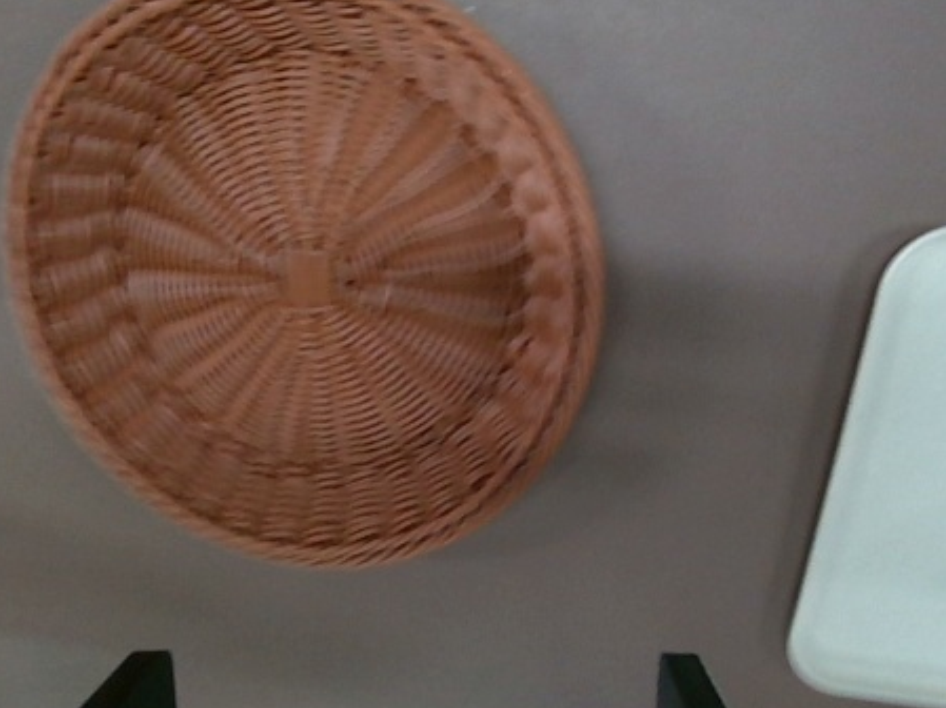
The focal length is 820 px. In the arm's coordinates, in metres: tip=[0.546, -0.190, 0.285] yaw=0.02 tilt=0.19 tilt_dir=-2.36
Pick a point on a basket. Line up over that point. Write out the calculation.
Basket: pixel (302, 243)
Spot straight below the gripper: (528, 355)
Offset right in the image ≈ -0.118 m
Offset up in the image ≈ 0.052 m
Image right, in the arm's axes = (cos(yaw), sin(yaw)) = (cos(0.02), sin(0.02)) = (1.000, 0.020)
Image up, in the arm's axes = (-sin(yaw), cos(yaw)) = (-0.020, 1.000)
Move = offset right × image right + offset up × image up = -0.118 × (1.000, 0.020) + 0.052 × (-0.020, 1.000) = (-0.119, 0.050) m
Goal = tip + move = (0.546, -0.190) + (-0.119, 0.050) = (0.427, -0.140) m
Length of the move = √((-0.119)² + 0.050²) = 0.129 m
Lined up already (within 0.02 m)? 0.129 ≥ 0.02, so no
